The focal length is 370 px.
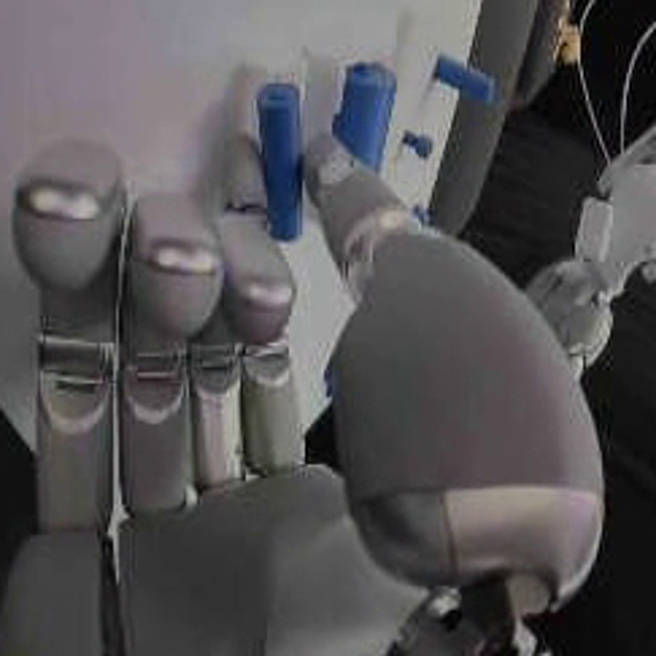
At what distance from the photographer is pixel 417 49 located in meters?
0.200

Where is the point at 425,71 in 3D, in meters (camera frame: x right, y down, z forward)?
(0.071, -0.142, 0.223)

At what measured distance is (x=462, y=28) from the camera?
0.248 meters

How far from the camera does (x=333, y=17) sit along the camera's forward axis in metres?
0.132

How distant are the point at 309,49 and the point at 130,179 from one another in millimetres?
85

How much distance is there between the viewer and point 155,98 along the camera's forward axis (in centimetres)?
9.2

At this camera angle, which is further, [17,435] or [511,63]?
[511,63]

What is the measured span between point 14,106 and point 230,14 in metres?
0.071

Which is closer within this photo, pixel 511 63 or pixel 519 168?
pixel 511 63

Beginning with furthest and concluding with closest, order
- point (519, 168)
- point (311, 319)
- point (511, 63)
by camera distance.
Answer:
point (519, 168)
point (511, 63)
point (311, 319)

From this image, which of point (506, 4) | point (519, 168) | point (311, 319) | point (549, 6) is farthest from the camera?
point (519, 168)

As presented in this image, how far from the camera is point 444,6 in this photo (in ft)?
0.667

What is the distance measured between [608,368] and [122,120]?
57.37 inches

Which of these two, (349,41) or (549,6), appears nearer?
(349,41)

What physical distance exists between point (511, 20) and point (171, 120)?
49.5 centimetres

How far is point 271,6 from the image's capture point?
0.106 meters

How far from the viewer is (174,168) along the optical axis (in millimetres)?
111

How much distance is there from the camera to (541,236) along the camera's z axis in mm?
1433

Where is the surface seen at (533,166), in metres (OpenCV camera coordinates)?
(1.192, -0.702, 1.811)

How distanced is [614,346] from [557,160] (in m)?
1.246

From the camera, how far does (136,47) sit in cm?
7.9

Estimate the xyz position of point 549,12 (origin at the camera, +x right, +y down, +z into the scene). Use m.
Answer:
(0.869, -0.914, 1.014)

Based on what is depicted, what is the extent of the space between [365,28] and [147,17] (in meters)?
0.114
